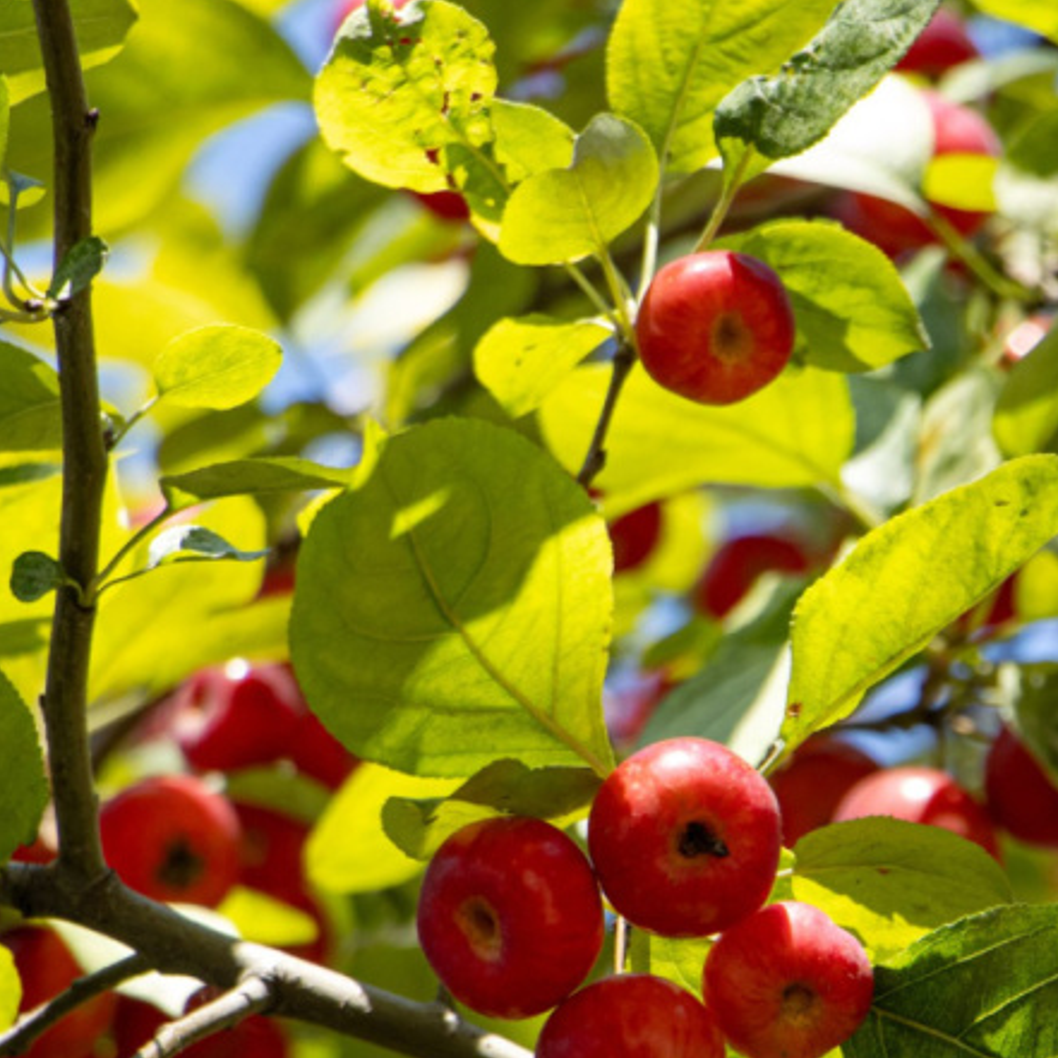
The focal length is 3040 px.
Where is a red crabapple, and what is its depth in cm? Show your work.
Position in the image: (509, 915)
Edges: (500, 821), (517, 1016)
Apparent span = √((517 - 500)² + (1016 - 821)²) = 196 px
Actual span ≈ 2.4 cm
Depth = focal length · actual span / apparent span = 3040 · 2.4 / 196 = 37.2 cm
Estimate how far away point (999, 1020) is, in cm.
38.4
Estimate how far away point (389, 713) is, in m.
0.385
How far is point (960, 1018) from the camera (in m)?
0.386
